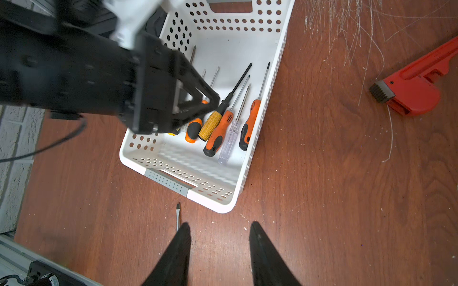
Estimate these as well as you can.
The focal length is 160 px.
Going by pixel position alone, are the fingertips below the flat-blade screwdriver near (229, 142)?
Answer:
yes
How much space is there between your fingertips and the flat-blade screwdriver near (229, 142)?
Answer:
201 mm
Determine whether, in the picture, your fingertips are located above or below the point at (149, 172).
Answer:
below
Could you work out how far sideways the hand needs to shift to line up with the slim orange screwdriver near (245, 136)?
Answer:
right: 41 mm
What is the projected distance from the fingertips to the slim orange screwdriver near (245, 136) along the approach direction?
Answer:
166 mm
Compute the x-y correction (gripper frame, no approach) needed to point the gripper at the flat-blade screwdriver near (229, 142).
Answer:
right: 18 mm / down: 47 mm
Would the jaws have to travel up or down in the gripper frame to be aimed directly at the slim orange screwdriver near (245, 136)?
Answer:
down
